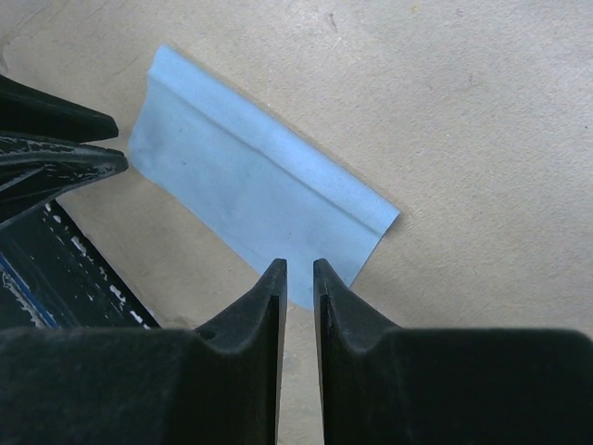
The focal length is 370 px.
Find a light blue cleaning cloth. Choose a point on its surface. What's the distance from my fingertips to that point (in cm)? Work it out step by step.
Where the fingertips would meet: at (299, 266), depth ~ 15.0 cm
Light blue cleaning cloth: at (269, 194), depth ~ 17.6 cm
Ahead = object depth - fingertip depth = 17.6 - 15.0 = 2.6 cm
Right of the fingertips ~ -1.5 cm
Down from the fingertips ~ -3.2 cm
Total distance = sqrt(ahead**2 + right**2 + down**2) = sqrt(2.6**2 + (-1.5)**2 + (-3.2)**2) = 4.4 cm
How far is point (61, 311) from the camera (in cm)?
23.6
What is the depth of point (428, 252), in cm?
15.9
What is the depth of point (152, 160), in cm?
19.4
